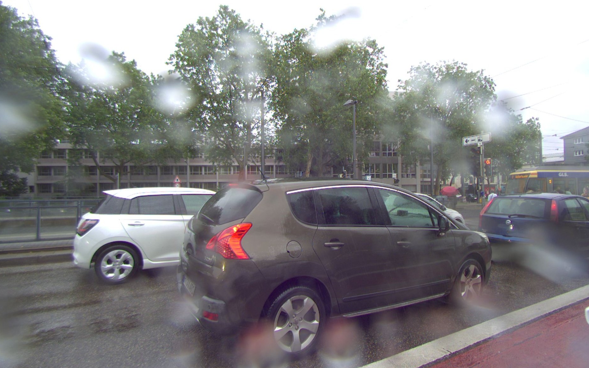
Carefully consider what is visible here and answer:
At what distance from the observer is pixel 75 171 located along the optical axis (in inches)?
2132

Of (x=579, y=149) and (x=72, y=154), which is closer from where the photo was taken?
(x=72, y=154)

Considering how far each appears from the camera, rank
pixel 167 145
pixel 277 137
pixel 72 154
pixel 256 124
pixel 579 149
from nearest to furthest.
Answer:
pixel 256 124, pixel 277 137, pixel 167 145, pixel 72 154, pixel 579 149

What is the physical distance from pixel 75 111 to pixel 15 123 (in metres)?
16.0

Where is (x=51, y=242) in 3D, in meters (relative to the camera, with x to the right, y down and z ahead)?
(-5.38, 1.25, 6.98)

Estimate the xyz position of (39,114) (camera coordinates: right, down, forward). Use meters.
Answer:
(-20.75, -5.47, 25.68)

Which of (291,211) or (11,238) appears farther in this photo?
(11,238)

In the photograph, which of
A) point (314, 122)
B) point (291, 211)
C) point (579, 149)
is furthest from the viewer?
point (579, 149)

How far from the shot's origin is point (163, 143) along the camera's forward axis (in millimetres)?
56170

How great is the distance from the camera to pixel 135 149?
44816 millimetres

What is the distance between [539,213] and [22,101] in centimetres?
3309

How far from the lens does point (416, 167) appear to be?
6014 cm

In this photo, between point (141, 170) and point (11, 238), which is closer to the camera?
point (11, 238)

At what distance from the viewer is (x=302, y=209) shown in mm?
2898

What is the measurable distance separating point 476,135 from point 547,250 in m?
11.9

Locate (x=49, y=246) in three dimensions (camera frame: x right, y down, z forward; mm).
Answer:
(-5295, 1300, 6801)

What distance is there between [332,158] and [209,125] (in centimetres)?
2596

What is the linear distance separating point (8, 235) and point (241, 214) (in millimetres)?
8604

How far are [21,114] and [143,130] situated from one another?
71.6 feet

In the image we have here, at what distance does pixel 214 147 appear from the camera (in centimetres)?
3803

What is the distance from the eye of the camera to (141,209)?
5261mm

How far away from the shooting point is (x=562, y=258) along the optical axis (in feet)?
18.6

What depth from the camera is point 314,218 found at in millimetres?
2966
